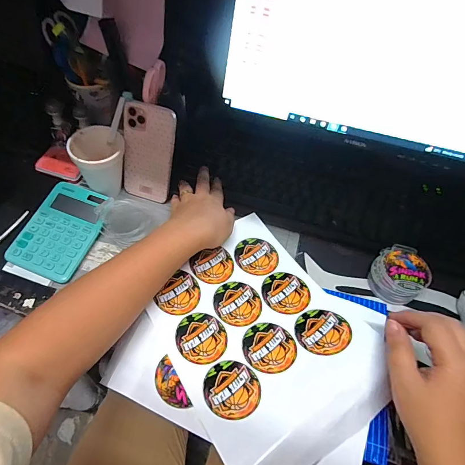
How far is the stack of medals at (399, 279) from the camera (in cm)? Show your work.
Edges: (367, 275), (431, 275)
True size across the view ≈ 8.7 cm
Size in the image = 431 - 367 = 64 px
Focal length ≈ 330 px
Depth = focal length * true size / size in the image = 330 * 8.7 / 64 = 44.9 cm
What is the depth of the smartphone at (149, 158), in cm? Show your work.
Edges: (151, 104), (142, 198)
True size across the view ≈ 13.8 cm
Size in the image = sqrt((151 - 142)^2 + (198 - 104)^2) = 94 px
Depth = focal length * true size / size in the image = 330 * 13.8 / 94 = 48.4 cm
